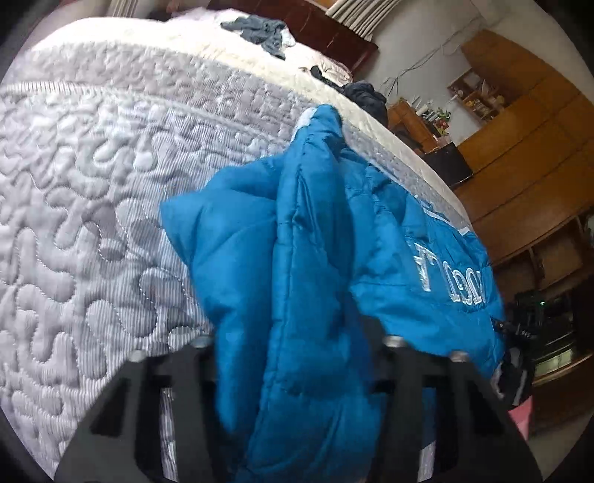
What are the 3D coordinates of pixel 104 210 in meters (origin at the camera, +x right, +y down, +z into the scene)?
(-0.113, -0.020, 0.097)

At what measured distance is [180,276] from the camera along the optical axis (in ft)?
0.37

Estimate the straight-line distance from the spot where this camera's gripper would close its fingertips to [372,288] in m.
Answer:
0.06

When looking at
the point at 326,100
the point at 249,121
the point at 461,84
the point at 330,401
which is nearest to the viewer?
the point at 330,401

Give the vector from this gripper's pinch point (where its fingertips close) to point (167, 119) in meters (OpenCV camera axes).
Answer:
(-0.108, -0.139, 0.015)

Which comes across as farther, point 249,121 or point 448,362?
point 249,121

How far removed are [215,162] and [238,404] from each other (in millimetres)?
156

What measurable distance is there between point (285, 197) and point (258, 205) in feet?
0.05

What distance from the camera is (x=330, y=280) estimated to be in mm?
113

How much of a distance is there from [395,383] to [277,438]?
5.1cm

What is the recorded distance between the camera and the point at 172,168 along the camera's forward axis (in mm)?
134

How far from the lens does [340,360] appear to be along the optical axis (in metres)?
0.10

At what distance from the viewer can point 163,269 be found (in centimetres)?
10.8

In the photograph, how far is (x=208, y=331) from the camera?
109 millimetres

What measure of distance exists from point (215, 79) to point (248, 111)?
2.83 inches

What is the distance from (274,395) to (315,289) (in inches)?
1.99

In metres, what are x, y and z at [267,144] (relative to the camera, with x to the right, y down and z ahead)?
(-0.029, -0.095, 0.200)

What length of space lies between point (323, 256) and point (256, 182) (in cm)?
6.0

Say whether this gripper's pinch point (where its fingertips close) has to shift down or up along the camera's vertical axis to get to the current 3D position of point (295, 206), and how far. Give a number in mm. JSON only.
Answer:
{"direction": "up", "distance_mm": 54}

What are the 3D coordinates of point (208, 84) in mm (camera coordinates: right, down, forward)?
(-100, -178, 193)

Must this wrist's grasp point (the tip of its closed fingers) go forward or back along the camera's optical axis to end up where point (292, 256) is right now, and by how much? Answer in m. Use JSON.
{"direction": "back", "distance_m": 0.029}

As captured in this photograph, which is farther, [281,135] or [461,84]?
[461,84]

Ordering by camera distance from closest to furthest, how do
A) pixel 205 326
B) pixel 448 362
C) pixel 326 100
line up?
pixel 448 362 → pixel 205 326 → pixel 326 100

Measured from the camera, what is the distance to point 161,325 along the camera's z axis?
9.6 centimetres

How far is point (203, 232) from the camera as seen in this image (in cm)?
10.1

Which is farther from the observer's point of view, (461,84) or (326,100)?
(461,84)

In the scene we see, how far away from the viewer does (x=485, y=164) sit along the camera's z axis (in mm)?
1297
